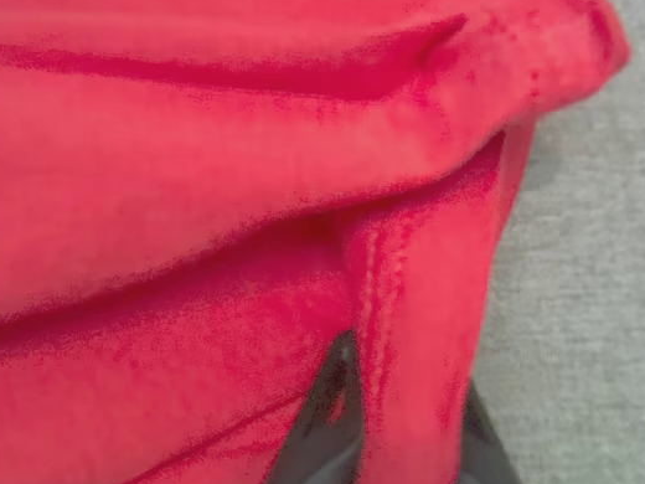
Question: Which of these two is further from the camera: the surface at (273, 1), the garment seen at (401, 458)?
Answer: surface at (273, 1)

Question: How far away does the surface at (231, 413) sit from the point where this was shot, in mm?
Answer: 93

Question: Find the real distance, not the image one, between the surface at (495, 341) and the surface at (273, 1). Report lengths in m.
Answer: 0.081

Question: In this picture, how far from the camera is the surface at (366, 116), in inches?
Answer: 3.8

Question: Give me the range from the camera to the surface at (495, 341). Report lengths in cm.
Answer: 9.4

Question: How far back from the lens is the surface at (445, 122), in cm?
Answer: 9.2

